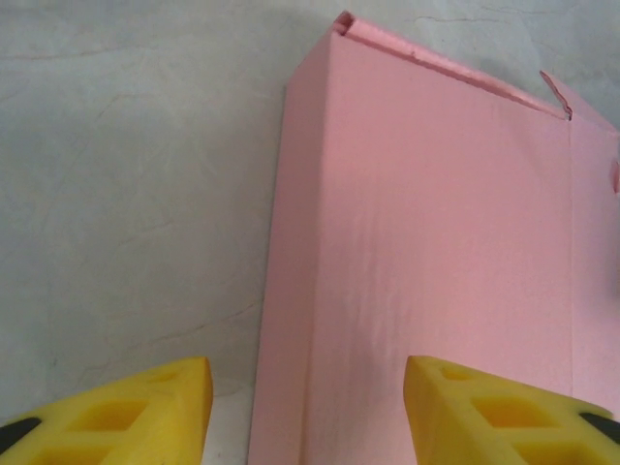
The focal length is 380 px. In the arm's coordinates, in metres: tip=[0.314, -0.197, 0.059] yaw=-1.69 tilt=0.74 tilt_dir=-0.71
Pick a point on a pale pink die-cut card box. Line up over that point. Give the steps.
Pale pink die-cut card box: pixel (444, 228)
Spot straight below the gripper: (307, 377)
Gap right in the picture ≈ 0.043 m
Gap up in the picture ≈ 0.039 m
Picture right, in the arm's axes = (cos(yaw), sin(yaw)) = (cos(-1.69), sin(-1.69)) = (-0.119, -0.993)
Picture up, in the arm's axes = (-sin(yaw), cos(yaw)) = (0.993, -0.119)
Move = gap right · picture right + gap up · picture up = 0.043 · (-0.119, -0.993) + 0.039 · (0.993, -0.119) = (0.034, -0.047) m
New position = tip + move = (0.314, -0.197) + (0.034, -0.047) = (0.348, -0.244) m
Length of the move = √(0.034² + (-0.047)²) = 0.058 m
Lined up before the move (within 0.02 m)? 0.058 ≥ 0.02, so no
